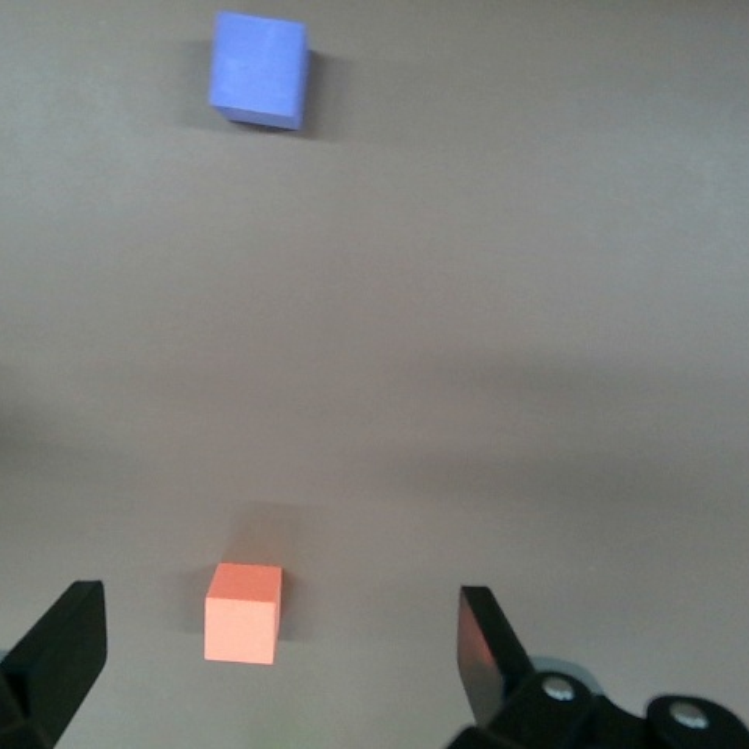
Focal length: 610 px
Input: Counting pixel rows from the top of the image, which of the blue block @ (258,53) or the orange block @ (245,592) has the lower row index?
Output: the blue block
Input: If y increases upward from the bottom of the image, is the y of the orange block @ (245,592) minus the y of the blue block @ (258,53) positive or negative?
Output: negative
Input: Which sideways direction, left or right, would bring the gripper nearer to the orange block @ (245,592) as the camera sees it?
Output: left
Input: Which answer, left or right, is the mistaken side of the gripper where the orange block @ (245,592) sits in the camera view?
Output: right
